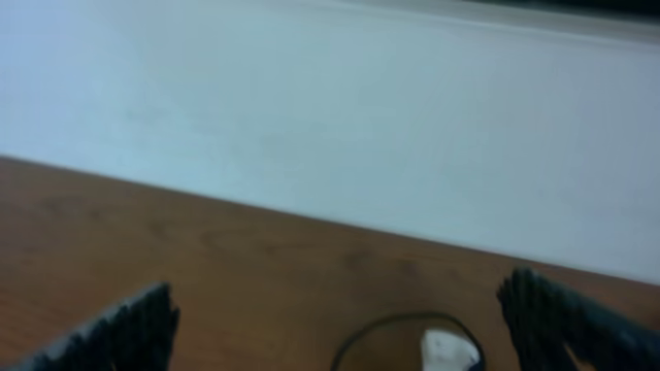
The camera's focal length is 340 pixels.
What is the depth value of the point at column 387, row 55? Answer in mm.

about 463 mm

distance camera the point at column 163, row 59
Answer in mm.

about 518 mm

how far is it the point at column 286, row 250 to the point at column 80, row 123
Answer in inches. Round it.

about 18 in

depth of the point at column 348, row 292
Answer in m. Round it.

about 0.49 m

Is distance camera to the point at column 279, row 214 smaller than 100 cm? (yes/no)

yes

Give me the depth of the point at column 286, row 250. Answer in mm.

about 549 mm

